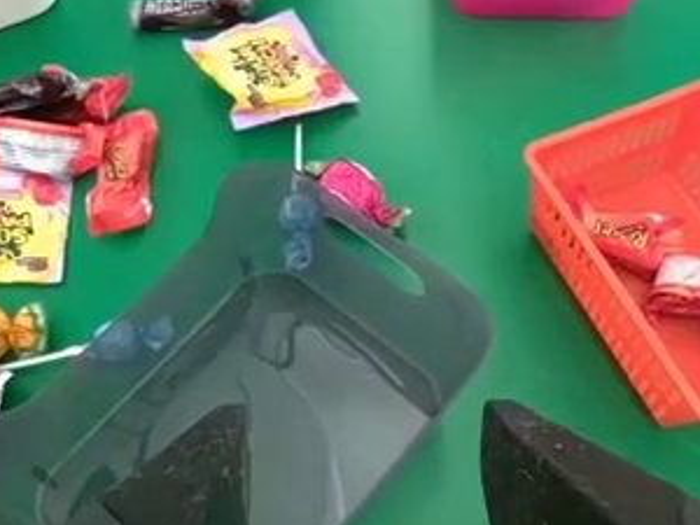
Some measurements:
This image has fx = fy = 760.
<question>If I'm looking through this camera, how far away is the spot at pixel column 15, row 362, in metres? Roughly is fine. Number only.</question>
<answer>0.37</answer>
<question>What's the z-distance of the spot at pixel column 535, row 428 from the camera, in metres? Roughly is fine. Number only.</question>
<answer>0.10</answer>
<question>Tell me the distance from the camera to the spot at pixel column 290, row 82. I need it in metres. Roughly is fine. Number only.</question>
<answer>0.45</answer>
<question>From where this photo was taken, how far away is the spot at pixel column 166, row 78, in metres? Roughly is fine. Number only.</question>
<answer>0.47</answer>
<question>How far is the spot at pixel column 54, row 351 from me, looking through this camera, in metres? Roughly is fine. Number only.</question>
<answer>0.38</answer>
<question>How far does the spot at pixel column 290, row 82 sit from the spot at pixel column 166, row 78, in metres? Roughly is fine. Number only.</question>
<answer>0.08</answer>
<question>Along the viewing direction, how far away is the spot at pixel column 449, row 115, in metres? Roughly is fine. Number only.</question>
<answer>0.46</answer>
